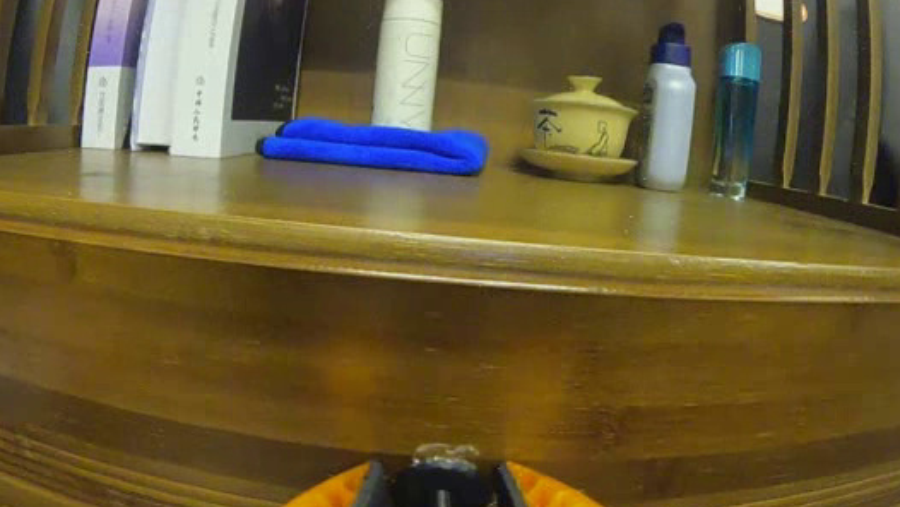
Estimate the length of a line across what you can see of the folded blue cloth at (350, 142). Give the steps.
Physical span ≈ 13.9 cm
Edges: (268, 135), (486, 155)
Span in pixels = √((486 − 268)² + (155 − 135)²) = 219 px
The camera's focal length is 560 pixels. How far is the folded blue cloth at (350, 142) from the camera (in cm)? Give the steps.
Distance = focal length × physical span ÷ span in pixels = 560 × 13.9 ÷ 219 = 35.5 cm
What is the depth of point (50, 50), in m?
0.275
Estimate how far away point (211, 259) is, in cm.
13.2
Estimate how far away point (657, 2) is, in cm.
45.4
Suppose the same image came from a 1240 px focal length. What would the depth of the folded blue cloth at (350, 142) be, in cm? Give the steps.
Distance = focal length × physical span ÷ span in pixels = 1240 × 13.9 ÷ 219 = 78.7 cm
